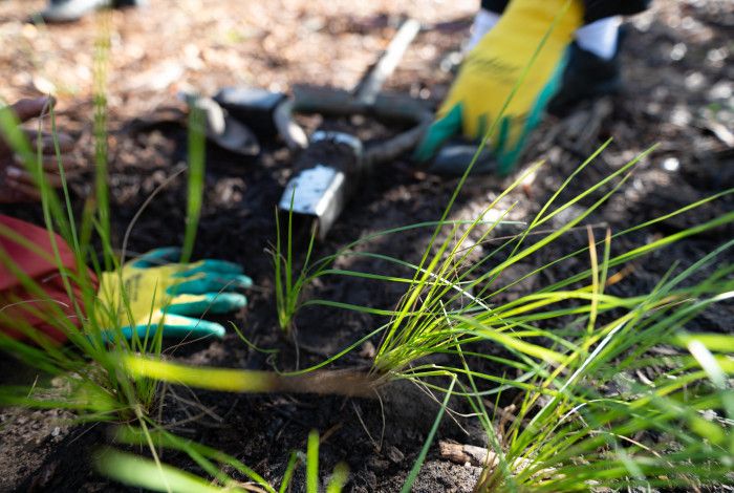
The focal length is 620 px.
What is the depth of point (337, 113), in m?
1.014
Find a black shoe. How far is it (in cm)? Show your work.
Position in the image: (585, 79)
Edges: (547, 108), (619, 54)
Size in pixels = √((619 - 547)² + (108 - 54)²) = 90 px
Actual size ≈ 15.3 cm
Depth = focal length × actual size / size in pixels = 620 × 15.3 / 90 = 105.4 cm
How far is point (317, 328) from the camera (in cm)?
66.0
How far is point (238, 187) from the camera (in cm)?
87.0
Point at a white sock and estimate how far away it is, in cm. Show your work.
Position in the image: (600, 37)
Edges: (580, 46), (621, 23)
Size in pixels = √((621 - 580)² + (46 - 23)²) = 47 px
Actual size ≈ 7.9 cm
Depth = focal length × actual size / size in pixels = 620 × 7.9 / 47 = 104.2 cm
